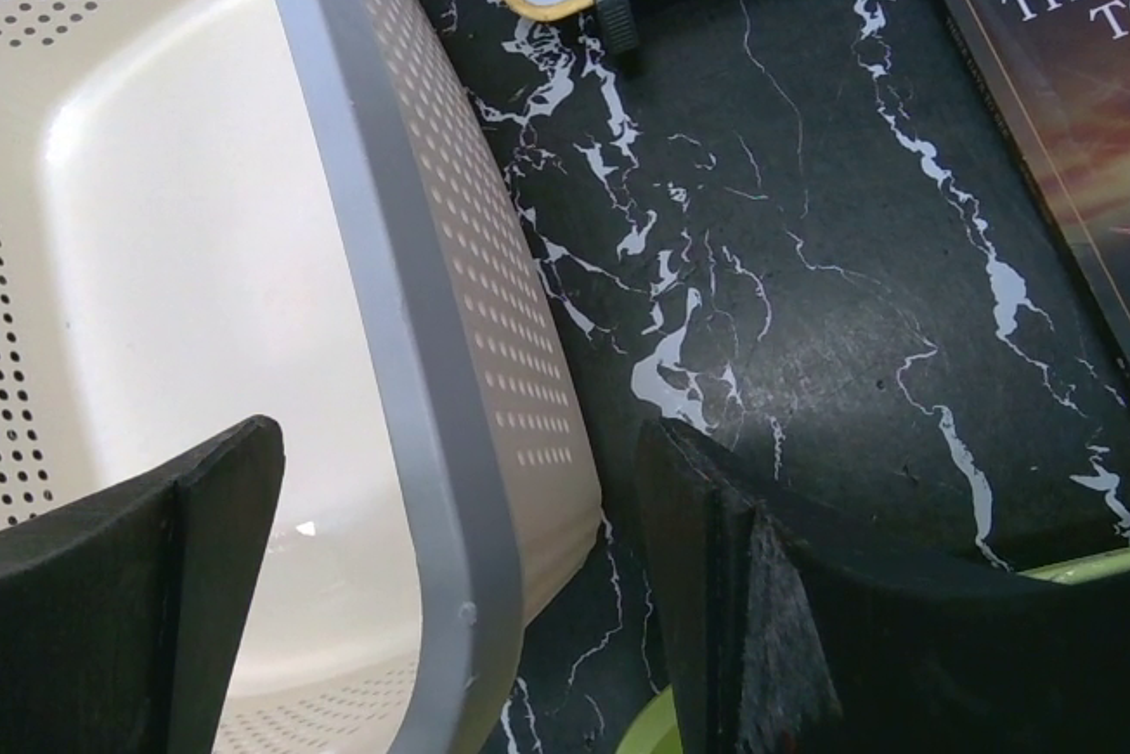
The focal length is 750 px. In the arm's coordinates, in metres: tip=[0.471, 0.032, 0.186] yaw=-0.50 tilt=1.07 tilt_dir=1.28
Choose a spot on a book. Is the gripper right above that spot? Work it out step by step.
Book: pixel (1087, 0)
Where the gripper would land: (456, 432)
Offset right in the picture ≈ 0.176 m
Offset up in the picture ≈ 0.153 m
Picture right, in the arm's axes = (cos(yaw), sin(yaw)) = (cos(-0.50), sin(-0.50)) = (0.878, -0.479)
Picture up, in the arm's axes = (-sin(yaw), cos(yaw)) = (0.479, 0.878)
Move = offset right × picture right + offset up × picture up = 0.176 × (0.878, -0.479) + 0.153 × (0.479, 0.878) = (0.228, 0.050) m
New position = tip + move = (0.471, 0.032) + (0.228, 0.050) = (0.699, 0.082) m
Length of the move = √(0.228² + 0.050²) = 0.233 m
Lined up (within 0.02 m)? 0.233 ≥ 0.02, so no
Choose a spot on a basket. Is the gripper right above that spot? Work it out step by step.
Basket: pixel (122, 243)
Where the gripper would land: (456, 432)
Offset right in the picture ≈ -0.256 m
Offset up in the picture ≈ 0.111 m
Picture right, in the arm's axes = (cos(yaw), sin(yaw)) = (cos(-0.50), sin(-0.50)) = (0.878, -0.479)
Picture up, in the arm's axes = (-sin(yaw), cos(yaw)) = (0.479, 0.878)
Move = offset right × picture right + offset up × picture up = -0.256 × (0.878, -0.479) + 0.111 × (0.479, 0.878) = (-0.172, 0.220) m
New position = tip + move = (0.471, 0.032) + (-0.172, 0.220) = (0.299, 0.252) m
Length of the move = √((-0.172)² + 0.220²) = 0.279 m
Lined up (within 0.02 m)? 0.279 ≥ 0.02, so no
